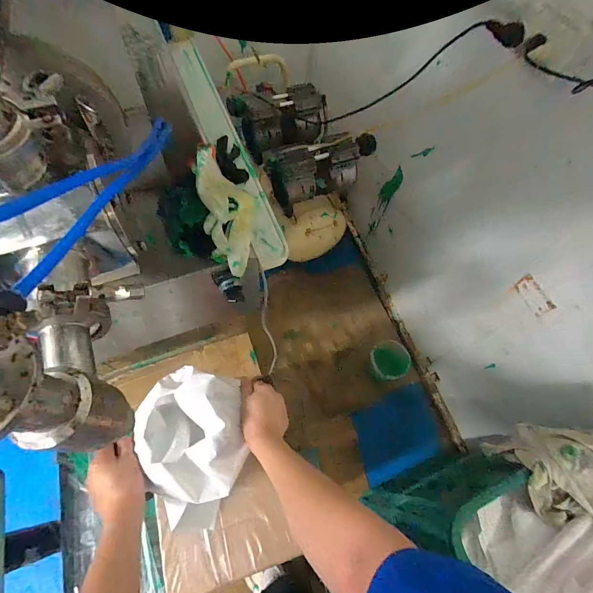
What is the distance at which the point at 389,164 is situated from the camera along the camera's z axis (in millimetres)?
1108

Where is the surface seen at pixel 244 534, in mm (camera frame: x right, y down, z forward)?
(-90, 407, 577)

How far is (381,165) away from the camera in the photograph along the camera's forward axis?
1140 mm

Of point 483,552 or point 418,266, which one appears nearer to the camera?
point 483,552

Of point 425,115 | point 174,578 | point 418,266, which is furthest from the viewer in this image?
point 418,266

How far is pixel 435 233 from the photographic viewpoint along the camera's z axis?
106.2 cm

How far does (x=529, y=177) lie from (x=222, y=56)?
1155mm

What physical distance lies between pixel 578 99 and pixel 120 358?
3.582 feet

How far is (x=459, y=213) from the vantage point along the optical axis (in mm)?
942

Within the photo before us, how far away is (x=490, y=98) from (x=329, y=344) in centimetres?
91.0

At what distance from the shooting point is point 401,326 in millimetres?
1302

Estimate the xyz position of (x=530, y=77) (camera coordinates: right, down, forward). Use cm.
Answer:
(42.6, -39.8, 61.3)

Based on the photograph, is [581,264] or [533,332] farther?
[533,332]

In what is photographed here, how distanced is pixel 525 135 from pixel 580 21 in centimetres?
18.2

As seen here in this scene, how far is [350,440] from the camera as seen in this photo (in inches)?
43.03

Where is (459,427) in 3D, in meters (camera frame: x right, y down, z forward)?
(0.542, 0.436, 1.122)

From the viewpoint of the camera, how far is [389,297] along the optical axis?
4.390ft

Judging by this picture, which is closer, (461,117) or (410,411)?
(461,117)

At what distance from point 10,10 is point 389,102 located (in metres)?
0.946

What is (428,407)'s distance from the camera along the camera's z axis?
1210 millimetres

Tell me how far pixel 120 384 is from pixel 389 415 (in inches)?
36.14

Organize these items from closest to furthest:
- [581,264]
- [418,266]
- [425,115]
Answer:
[581,264]
[425,115]
[418,266]

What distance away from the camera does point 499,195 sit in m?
0.780
